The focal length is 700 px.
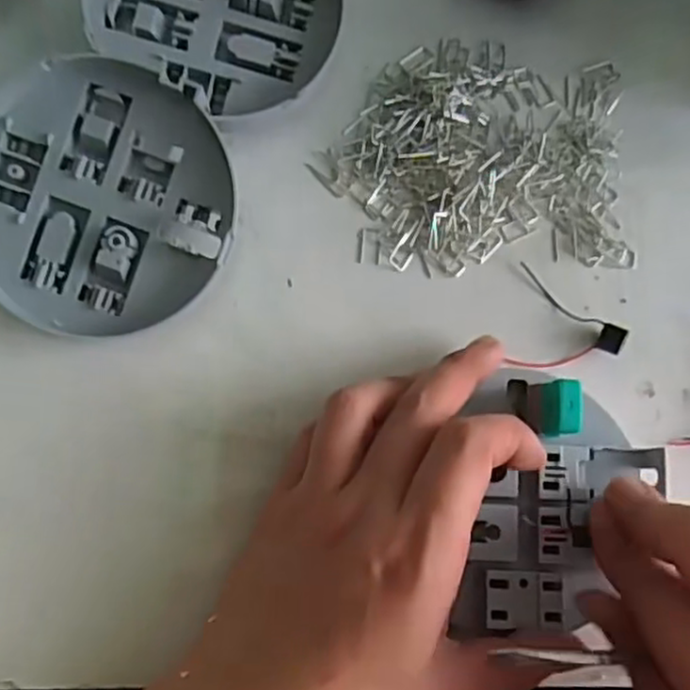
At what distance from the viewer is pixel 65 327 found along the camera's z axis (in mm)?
269

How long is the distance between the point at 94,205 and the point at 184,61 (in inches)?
2.89

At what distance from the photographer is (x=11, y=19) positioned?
0.987 ft

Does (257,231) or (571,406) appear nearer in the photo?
(571,406)

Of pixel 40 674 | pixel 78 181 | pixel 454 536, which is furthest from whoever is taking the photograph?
pixel 78 181

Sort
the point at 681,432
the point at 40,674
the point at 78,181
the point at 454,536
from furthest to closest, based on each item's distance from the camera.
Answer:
the point at 681,432
the point at 78,181
the point at 40,674
the point at 454,536

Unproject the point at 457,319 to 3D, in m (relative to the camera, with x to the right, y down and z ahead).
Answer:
(0.047, -0.010, 0.298)

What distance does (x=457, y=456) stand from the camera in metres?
0.228

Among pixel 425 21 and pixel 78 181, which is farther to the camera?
pixel 425 21

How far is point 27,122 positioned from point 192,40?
76 millimetres

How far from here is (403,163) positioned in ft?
1.004

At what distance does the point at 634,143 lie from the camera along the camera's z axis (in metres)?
0.321

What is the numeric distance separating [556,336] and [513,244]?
44mm

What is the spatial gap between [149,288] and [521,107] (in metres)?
0.182

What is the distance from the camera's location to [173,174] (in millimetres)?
274

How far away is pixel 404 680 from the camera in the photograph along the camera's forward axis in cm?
21.3

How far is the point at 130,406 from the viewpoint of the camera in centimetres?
27.8

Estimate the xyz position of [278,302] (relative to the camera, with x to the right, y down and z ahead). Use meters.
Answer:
(-0.028, -0.017, 0.288)

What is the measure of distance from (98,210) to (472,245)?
0.506 feet

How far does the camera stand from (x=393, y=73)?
12.47 inches

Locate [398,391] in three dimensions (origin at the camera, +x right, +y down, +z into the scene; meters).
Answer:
(0.020, 0.017, 0.260)

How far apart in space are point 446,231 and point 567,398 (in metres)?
0.090
